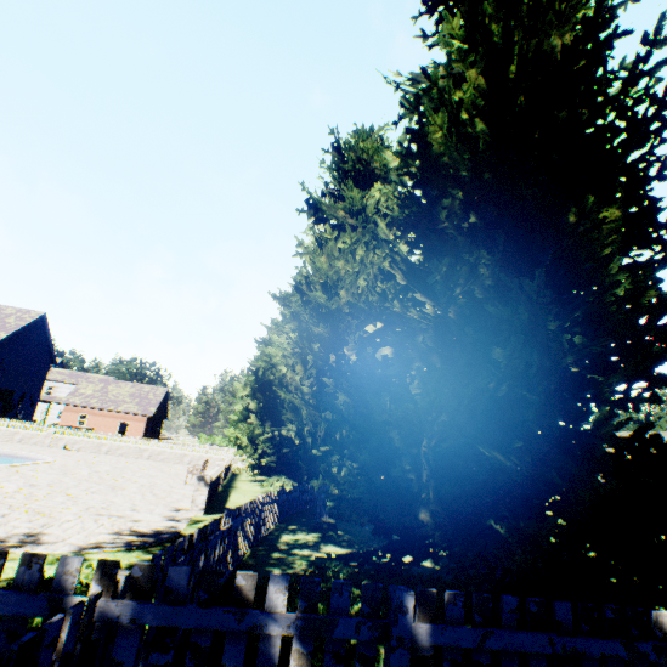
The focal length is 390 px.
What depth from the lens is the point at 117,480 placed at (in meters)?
14.5

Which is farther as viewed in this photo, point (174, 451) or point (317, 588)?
point (174, 451)

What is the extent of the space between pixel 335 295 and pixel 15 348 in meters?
36.9

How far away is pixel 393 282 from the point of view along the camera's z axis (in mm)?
11658

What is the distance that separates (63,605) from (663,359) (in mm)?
4591

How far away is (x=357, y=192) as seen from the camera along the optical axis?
12.4m

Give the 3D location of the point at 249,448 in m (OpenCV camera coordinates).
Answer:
(-2.40, 3.31, 11.05)

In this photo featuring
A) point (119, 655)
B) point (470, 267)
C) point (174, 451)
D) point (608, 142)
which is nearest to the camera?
point (119, 655)

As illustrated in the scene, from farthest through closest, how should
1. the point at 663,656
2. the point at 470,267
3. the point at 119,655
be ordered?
the point at 470,267
the point at 663,656
the point at 119,655

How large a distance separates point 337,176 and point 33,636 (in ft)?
46.9

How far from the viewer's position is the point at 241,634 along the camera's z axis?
2322 millimetres

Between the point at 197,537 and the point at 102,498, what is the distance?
8.65 metres

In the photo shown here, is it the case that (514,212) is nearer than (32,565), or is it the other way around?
(32,565)

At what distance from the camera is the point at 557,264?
524 cm

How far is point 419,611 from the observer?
256 cm

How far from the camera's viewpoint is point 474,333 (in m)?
4.92

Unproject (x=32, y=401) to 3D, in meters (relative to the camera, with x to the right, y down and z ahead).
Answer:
(-30.74, 6.93, 39.04)

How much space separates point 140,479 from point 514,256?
16282mm

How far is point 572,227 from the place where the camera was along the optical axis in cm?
455

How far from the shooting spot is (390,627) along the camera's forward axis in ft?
8.04

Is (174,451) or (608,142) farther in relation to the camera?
(174,451)

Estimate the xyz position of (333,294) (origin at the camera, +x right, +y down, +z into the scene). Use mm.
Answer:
(4, -1160, 11613)

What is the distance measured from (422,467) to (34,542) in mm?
6853
